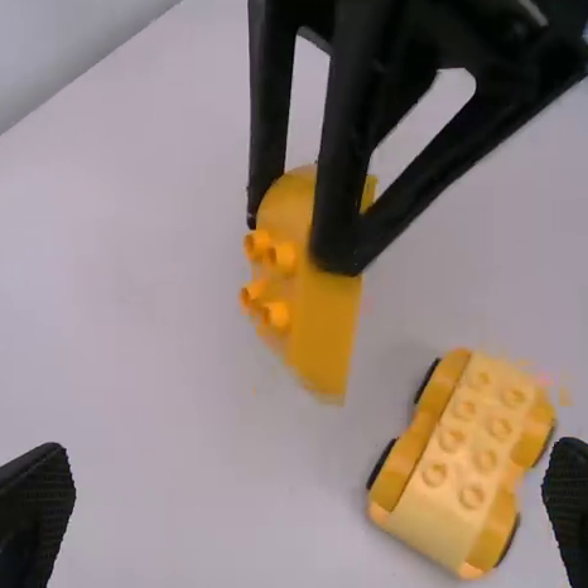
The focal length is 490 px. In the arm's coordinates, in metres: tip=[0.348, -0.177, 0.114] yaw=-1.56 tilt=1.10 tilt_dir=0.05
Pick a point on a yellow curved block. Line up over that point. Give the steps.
Yellow curved block: pixel (443, 492)
Going straight down, the gripper lands at: (339, 572)
Gap right in the image ≈ 0.043 m
Gap up in the image ≈ 0.023 m
Image right, in the arm's axes = (cos(yaw), sin(yaw)) = (cos(-1.56), sin(-1.56)) = (0.011, -1.000)
Image up, in the arm's axes = (-sin(yaw), cos(yaw)) = (1.000, 0.011)
Move = gap right × image right + gap up × image up = 0.043 × (0.011, -1.000) + 0.023 × (1.000, 0.011) = (0.023, -0.043) m
Goal = tip + move = (0.348, -0.177) + (0.023, -0.043) = (0.371, -0.220) m
Distance to move = √(0.023² + (-0.043)²) = 0.049 m
Lined up already (within 0.02 m)? 0.049 ≥ 0.02, so no
